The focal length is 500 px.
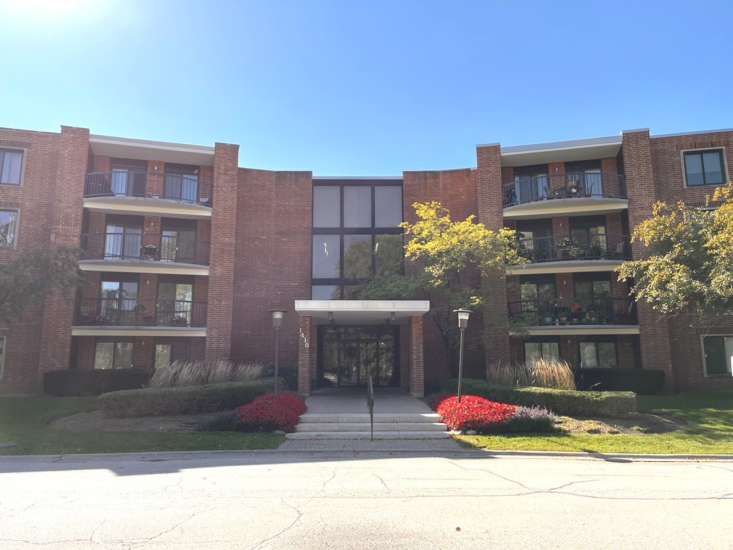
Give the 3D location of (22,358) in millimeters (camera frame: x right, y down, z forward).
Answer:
(-13403, 3242, 19547)

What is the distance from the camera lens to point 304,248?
23.2 metres

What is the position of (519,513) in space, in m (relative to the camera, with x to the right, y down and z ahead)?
(1.85, 2.89, 6.10)

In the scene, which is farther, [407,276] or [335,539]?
[407,276]

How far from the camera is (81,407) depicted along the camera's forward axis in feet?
51.3

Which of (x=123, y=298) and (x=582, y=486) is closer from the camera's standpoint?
(x=582, y=486)

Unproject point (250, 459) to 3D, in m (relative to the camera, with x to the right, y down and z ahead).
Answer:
(-2.32, 3.69, 10.07)

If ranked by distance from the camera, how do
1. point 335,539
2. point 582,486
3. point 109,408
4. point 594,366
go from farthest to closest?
point 594,366, point 109,408, point 582,486, point 335,539

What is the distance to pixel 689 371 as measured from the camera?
65.9ft

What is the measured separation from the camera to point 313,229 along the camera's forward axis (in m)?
23.6

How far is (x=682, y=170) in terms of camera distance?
21234 mm

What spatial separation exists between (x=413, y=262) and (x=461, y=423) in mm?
10813

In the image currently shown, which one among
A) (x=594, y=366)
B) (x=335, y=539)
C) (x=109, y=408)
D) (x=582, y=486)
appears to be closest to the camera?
(x=335, y=539)

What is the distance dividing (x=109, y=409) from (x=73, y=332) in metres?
7.37

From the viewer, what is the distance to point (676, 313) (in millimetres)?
17828

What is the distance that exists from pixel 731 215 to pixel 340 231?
14.9 metres

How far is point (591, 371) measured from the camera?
19344 mm

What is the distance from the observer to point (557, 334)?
21.2m

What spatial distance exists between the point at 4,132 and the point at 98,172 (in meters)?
4.32

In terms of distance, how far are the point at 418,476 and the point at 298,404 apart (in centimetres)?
655

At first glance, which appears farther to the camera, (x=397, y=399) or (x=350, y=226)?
(x=350, y=226)

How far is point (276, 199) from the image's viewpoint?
23.6 metres

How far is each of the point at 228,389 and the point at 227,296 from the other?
23.8ft
